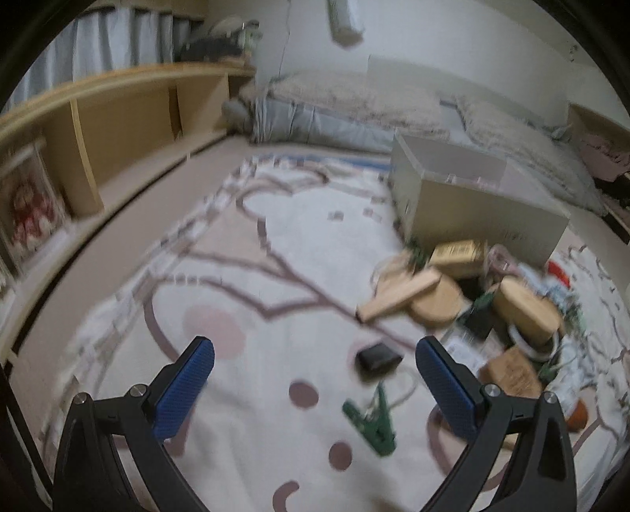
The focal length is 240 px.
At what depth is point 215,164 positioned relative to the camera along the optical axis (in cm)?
56.1

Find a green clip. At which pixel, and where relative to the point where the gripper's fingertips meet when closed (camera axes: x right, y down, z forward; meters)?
[371, 420], offset (0.044, 0.077, 0.021)

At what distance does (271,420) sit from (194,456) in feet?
0.218

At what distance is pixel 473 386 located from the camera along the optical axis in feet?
0.214

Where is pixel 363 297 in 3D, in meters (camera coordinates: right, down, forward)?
(0.054, 0.029, 0.252)

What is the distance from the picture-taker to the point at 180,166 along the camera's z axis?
565mm

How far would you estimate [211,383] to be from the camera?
0.160m

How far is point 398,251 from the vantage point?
0.321 meters

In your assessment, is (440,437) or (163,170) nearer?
(440,437)

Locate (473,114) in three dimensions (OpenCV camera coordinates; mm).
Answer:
(705, -682, 716)

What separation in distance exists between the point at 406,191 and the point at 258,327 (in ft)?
0.940

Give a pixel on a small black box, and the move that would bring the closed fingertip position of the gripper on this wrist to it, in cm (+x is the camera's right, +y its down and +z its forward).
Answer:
(379, 356), offset (5.2, 3.3, 4.5)

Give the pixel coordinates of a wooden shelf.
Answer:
(118,118)

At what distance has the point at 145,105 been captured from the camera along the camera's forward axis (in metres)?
0.567

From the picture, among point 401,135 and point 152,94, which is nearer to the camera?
point 401,135

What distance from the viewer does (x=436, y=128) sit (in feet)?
2.240

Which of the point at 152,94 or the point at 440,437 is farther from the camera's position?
the point at 152,94

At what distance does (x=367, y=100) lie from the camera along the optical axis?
696 mm

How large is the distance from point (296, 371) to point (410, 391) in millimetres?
96

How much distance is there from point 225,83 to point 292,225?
816mm
